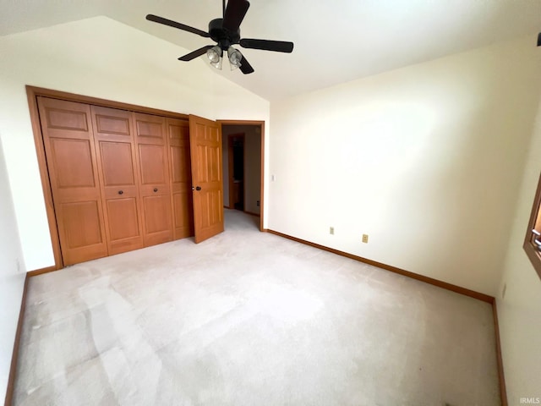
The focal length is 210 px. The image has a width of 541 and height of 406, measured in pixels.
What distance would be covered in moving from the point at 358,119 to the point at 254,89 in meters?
1.72

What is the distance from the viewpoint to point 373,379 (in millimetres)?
1261

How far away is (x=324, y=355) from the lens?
1.41 metres

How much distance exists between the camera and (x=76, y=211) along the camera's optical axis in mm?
2553

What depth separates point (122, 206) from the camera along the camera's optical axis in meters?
2.90

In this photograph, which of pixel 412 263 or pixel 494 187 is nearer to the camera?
pixel 494 187

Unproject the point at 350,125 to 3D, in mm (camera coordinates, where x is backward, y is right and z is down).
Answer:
(-2695, 1017, -985)

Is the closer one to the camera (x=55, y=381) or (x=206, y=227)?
(x=55, y=381)

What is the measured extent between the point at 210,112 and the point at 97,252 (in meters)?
2.56

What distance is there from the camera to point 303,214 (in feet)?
11.1

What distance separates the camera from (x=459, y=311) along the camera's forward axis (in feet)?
6.09

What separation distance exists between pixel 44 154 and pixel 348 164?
3.50 meters

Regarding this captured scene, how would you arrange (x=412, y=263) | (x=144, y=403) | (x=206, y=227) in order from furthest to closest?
1. (x=206, y=227)
2. (x=412, y=263)
3. (x=144, y=403)

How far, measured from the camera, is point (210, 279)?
2316mm

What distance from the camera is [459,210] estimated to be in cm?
207

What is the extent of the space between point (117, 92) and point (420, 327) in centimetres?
397

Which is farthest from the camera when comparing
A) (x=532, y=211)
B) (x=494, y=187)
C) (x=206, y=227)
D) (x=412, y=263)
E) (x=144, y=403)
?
(x=206, y=227)

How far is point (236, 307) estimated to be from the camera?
6.13 feet

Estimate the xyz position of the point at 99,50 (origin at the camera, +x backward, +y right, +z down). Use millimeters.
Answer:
(-2432, -1966, -1752)

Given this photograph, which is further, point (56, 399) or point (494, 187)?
point (494, 187)

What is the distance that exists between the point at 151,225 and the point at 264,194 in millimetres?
1886

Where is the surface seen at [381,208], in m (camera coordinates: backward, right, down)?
(-2.55, 1.34, 0.07)

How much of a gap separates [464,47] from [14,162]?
441 cm
